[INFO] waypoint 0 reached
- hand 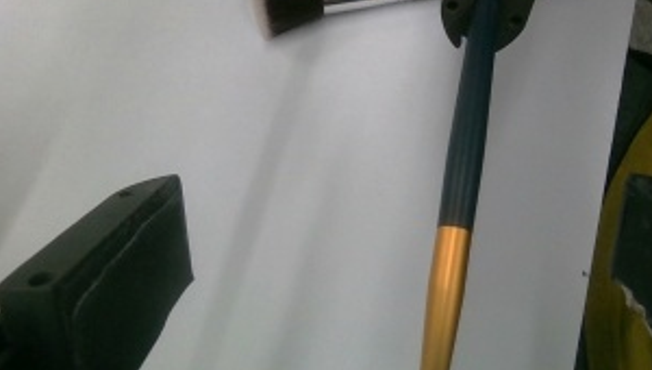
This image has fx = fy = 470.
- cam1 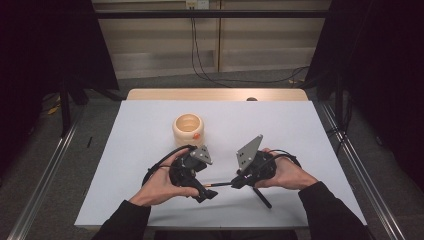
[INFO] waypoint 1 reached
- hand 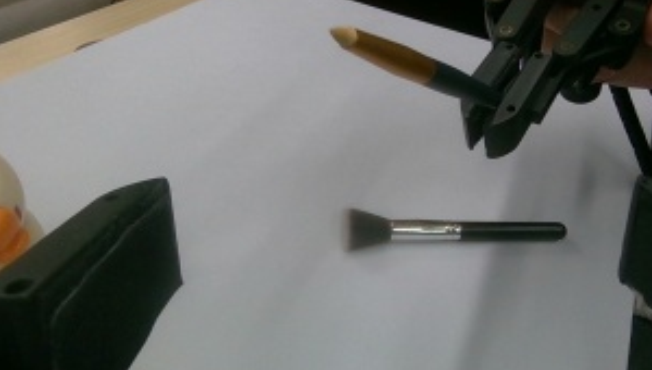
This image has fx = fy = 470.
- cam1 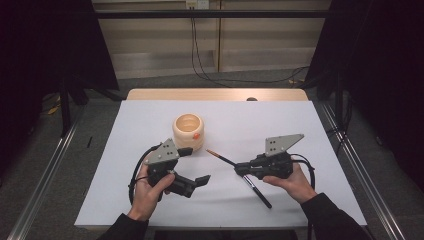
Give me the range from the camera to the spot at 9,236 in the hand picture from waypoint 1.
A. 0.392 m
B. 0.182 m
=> B
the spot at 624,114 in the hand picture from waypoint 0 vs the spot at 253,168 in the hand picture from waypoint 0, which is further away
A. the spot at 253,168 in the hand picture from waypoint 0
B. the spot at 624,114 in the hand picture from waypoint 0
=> B
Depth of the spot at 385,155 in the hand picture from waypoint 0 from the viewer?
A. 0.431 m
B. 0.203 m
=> B
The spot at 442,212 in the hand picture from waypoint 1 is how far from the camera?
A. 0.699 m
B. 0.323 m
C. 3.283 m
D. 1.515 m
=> B
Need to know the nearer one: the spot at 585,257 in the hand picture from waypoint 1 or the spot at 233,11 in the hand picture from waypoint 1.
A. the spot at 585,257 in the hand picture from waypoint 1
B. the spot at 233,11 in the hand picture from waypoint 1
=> A
